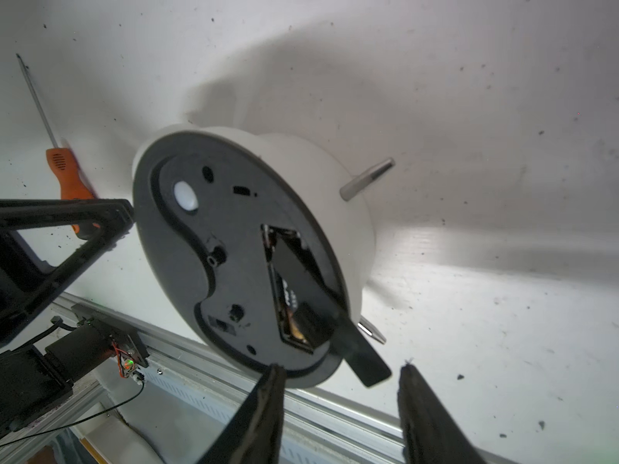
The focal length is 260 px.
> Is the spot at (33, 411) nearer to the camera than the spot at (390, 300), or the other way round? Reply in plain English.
The spot at (390, 300).
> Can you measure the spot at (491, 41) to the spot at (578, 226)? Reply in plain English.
Around 6.9 centimeters, point to point.
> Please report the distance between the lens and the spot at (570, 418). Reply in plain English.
11.4 centimeters.
